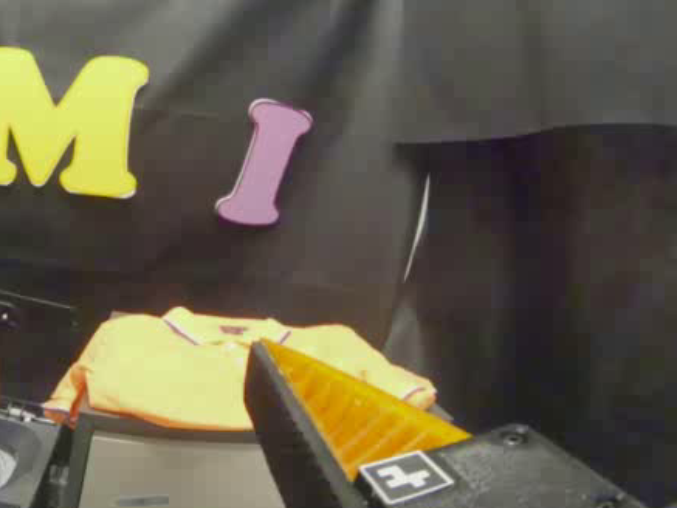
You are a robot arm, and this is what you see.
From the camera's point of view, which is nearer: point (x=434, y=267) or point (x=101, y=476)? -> Point (x=101, y=476).
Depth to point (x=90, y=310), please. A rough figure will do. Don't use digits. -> Ninety-six centimetres.
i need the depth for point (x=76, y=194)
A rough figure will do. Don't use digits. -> Eighty-six centimetres.
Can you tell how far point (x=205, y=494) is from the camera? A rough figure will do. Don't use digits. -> Forty-four centimetres.
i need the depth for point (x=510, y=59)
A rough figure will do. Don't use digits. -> Seventy-seven centimetres.
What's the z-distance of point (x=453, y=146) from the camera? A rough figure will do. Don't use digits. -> Ninety-nine centimetres.
